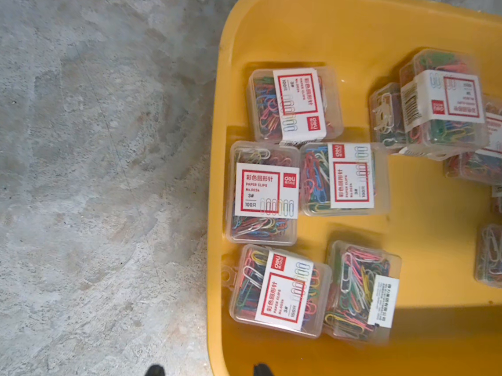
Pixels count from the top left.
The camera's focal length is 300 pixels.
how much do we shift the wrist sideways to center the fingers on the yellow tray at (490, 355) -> 24.1 cm right
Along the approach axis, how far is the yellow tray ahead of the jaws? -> around 10.9 cm
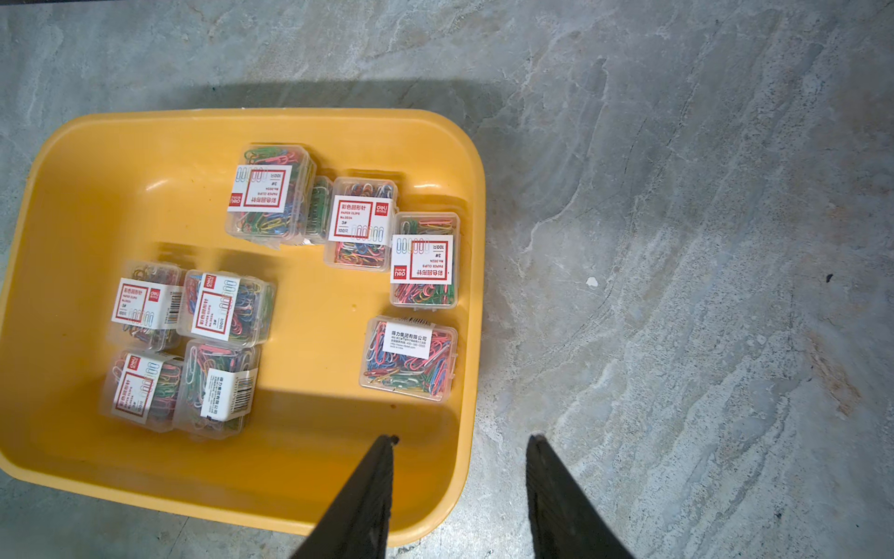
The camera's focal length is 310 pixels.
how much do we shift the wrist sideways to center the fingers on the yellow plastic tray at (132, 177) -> 31.3 cm left
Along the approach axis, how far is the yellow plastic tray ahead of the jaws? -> around 24.4 cm
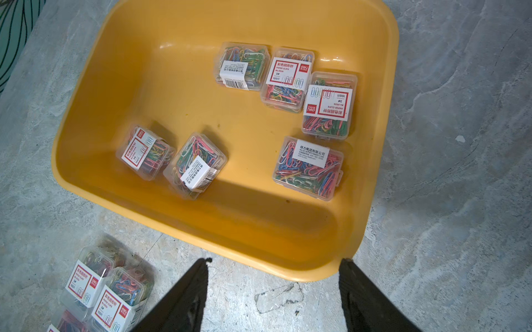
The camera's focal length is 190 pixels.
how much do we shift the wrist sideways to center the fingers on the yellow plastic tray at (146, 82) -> 20.1 cm left
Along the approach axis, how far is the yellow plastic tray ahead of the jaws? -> around 25.8 cm
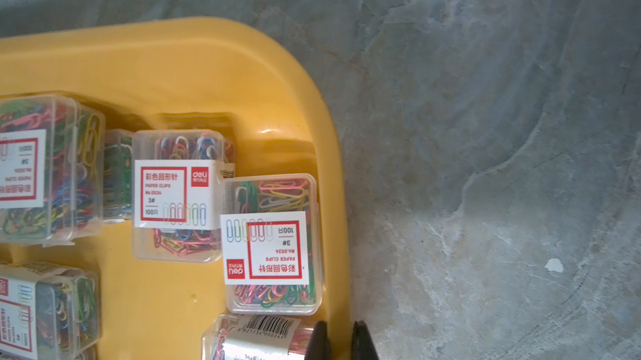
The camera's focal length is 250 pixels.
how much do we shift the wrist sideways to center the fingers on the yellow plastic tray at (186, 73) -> 7.0 cm left
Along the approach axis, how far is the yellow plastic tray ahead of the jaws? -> around 6.4 cm
